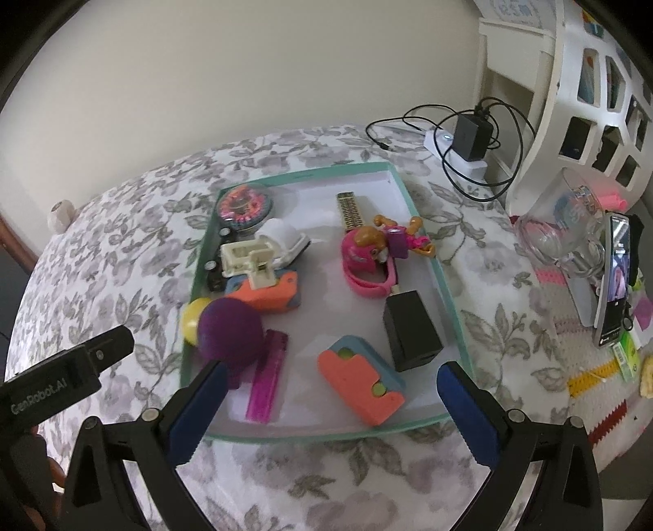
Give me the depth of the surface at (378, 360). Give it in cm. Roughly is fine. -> It's 18 cm away.
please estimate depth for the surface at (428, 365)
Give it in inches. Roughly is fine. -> 8 in or so.
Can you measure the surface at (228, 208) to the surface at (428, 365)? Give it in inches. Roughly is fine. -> Somewhere around 11 in.
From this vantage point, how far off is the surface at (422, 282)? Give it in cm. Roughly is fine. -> Maybe 23 cm.
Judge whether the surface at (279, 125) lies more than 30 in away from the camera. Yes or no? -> No.
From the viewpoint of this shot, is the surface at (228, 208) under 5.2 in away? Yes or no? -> No.
